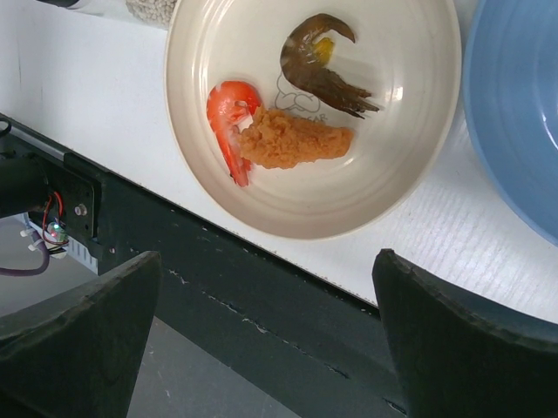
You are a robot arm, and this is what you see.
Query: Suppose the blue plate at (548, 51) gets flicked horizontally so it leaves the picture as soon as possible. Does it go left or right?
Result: right
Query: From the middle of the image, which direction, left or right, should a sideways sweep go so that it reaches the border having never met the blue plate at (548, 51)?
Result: left
